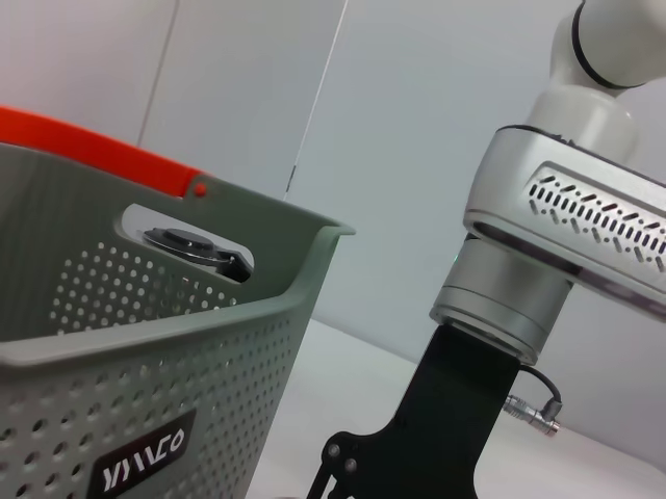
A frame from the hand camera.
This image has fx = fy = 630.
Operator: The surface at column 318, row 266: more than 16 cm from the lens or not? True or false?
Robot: true
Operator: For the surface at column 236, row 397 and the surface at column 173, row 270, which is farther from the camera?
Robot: the surface at column 173, row 270
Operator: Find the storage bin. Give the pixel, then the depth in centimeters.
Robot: column 157, row 344, 20.3 cm
